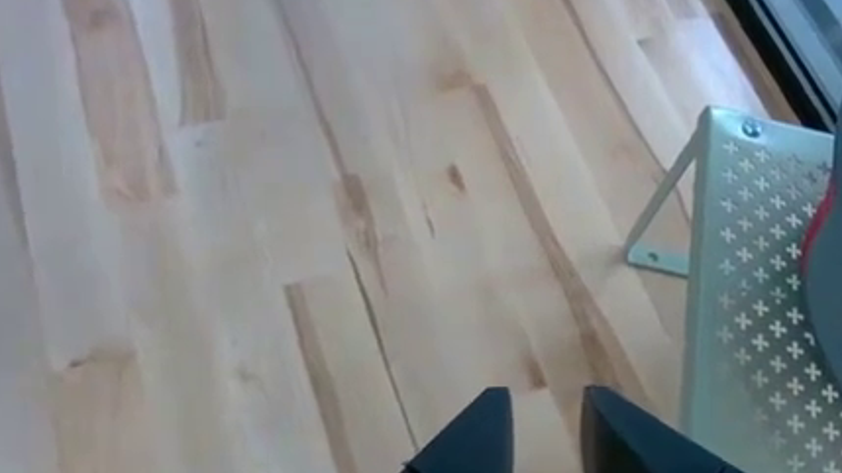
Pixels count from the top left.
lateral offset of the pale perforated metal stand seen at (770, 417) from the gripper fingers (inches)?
right 3.8 in
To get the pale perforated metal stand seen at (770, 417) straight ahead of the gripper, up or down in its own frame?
down
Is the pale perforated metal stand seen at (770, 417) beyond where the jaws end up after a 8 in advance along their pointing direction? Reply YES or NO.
NO
